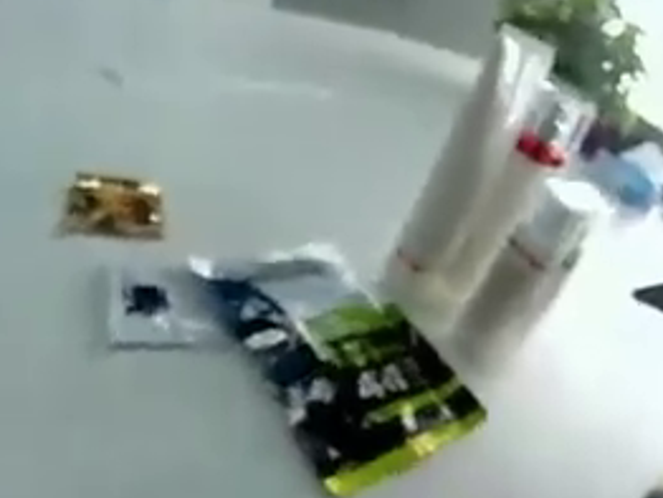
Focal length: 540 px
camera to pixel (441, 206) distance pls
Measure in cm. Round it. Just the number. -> 31
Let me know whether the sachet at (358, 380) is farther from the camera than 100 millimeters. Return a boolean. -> true
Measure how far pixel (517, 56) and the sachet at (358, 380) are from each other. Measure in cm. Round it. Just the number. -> 19
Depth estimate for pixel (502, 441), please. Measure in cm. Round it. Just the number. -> 28
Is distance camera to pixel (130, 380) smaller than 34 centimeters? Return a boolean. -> true
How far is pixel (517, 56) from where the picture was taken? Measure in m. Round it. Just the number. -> 0.26
